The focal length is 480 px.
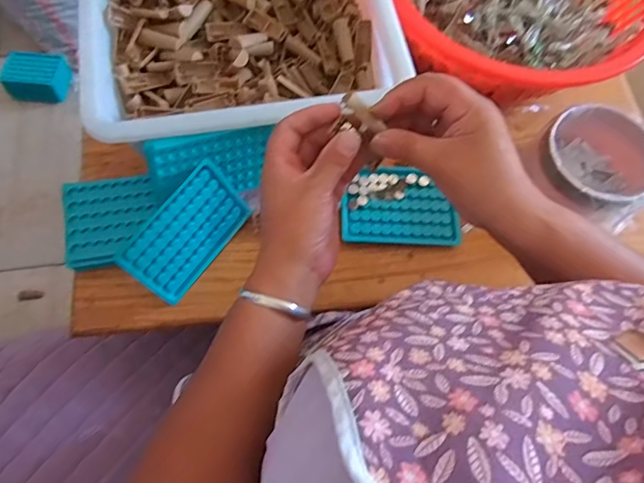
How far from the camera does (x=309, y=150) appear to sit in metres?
0.386

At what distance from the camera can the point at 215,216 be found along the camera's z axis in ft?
1.654

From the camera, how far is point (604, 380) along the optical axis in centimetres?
21.2

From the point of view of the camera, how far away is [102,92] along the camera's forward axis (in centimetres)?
45.1

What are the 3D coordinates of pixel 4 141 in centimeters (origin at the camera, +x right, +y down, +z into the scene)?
(-76.4, -24.0, 109.8)

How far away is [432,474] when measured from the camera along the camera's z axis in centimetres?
17.0

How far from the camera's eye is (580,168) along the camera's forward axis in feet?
1.883

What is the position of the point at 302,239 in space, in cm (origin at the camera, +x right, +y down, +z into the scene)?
(-1.4, -0.2, 34.7)

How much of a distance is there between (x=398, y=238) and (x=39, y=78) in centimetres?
100.9

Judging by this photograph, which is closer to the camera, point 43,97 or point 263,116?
point 263,116

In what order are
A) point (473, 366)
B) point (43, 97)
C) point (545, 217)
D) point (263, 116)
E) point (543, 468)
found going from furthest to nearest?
1. point (43, 97)
2. point (263, 116)
3. point (545, 217)
4. point (473, 366)
5. point (543, 468)

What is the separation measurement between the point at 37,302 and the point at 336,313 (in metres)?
0.783

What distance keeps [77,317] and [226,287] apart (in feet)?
0.504

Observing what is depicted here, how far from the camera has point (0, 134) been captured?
1.107m

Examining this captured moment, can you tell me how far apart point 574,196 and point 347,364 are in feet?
1.294

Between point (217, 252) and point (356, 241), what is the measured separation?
0.507 ft

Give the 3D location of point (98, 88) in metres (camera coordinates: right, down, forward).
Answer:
(-0.219, -0.149, 0.450)

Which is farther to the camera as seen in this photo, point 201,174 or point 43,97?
point 43,97

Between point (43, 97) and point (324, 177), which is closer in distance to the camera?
point (324, 177)

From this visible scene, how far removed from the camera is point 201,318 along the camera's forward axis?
0.501 meters

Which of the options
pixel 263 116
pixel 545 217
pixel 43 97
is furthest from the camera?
pixel 43 97

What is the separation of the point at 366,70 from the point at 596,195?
268mm

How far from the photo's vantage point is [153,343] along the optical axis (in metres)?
0.606
